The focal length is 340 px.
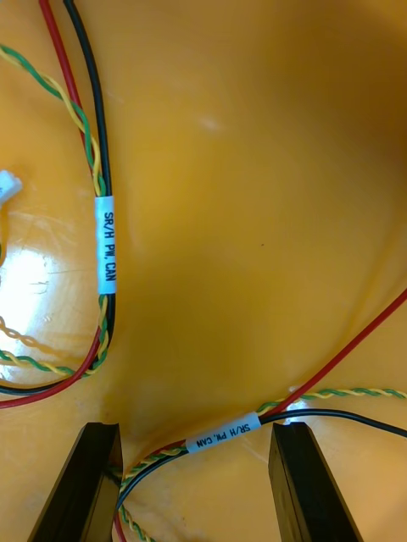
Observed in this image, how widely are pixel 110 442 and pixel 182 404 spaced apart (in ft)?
0.079

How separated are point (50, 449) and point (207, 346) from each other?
0.207 ft

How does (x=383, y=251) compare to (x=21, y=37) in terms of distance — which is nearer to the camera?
(x=21, y=37)

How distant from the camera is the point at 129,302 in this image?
3.61 inches

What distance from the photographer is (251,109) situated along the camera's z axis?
7.7 centimetres

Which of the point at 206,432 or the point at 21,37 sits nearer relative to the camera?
the point at 21,37

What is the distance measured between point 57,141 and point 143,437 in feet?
0.299

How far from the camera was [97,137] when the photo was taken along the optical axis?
3.00 inches

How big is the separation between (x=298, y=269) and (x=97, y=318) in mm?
57

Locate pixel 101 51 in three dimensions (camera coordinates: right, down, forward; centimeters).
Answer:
(-2.1, -4.7, 7.2)

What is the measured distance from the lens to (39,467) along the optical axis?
0.110 m

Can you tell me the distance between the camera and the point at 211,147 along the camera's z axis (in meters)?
0.079

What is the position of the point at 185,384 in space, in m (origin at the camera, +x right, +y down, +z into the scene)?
(-0.003, 0.035, 0.102)

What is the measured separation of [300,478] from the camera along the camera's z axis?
0.078 metres

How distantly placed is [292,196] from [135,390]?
0.236ft

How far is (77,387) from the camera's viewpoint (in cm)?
10.0

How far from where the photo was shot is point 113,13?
0.228 feet

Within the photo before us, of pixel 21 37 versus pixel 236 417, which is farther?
pixel 236 417

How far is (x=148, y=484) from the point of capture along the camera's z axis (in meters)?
0.116

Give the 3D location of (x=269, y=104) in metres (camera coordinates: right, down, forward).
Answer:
(0.017, -0.038, 0.077)

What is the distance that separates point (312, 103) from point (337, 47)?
0.012m
